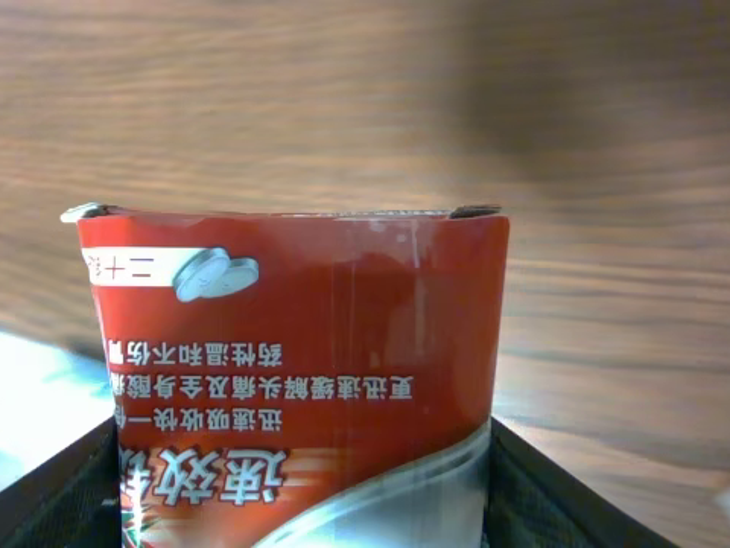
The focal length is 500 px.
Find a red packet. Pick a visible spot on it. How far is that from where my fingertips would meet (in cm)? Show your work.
Where the fingertips would meet: pixel (301, 453), depth ≈ 9.5 cm
Red packet: pixel (301, 326), depth ≈ 7.1 cm
Ahead = object depth − fingertip depth = 7.1 − 9.5 = -2.4 cm
Right of the fingertips ≈ 0.0 cm
Down from the fingertips ≈ -2.7 cm
Total distance = √(ahead² + right² + down²) = √((-2.4)² + 0.0² + (-2.7)²) = 3.6 cm
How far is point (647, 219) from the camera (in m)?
0.185
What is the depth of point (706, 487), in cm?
18.8
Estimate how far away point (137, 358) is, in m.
0.072
